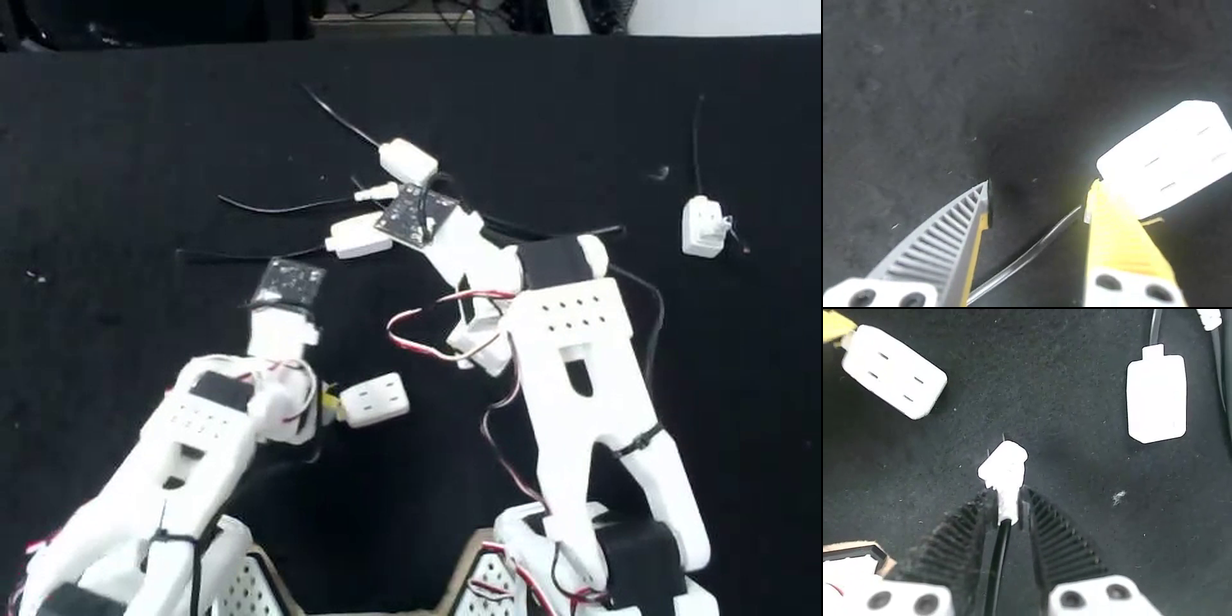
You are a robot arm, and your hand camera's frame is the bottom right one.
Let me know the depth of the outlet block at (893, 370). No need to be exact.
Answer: Roughly 16 cm.
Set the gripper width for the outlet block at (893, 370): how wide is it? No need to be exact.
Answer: Roughly 3 cm.
